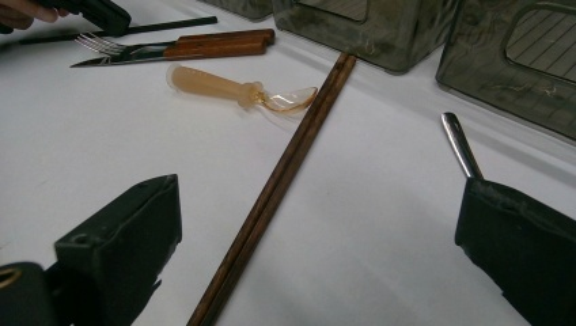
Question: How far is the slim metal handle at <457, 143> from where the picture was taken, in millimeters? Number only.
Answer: 170

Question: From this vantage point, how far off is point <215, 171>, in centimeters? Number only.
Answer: 18.1

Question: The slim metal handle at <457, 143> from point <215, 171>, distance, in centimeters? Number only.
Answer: 14.4

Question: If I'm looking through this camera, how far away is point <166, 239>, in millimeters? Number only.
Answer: 77

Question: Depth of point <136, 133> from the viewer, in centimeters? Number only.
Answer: 21.7

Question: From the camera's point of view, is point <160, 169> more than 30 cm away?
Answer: No.

